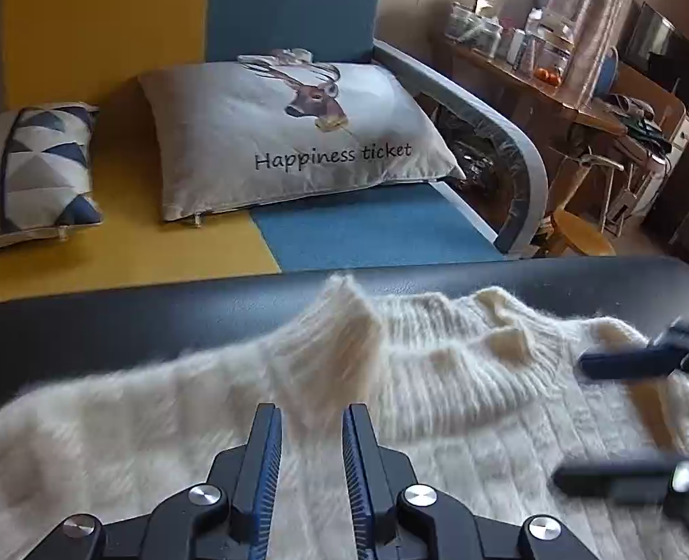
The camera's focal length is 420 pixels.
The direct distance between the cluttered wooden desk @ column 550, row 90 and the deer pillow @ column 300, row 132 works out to 32 inches.
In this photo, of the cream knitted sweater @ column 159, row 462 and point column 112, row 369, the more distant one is point column 112, row 369.
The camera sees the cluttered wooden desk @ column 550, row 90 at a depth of 38 inches.
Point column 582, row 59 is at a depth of 47 inches.
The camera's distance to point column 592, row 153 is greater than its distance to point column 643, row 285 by 29 inches.
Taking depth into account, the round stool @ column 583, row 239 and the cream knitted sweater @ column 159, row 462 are 49 inches apart.
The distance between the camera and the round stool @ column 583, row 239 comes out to 43 inches.
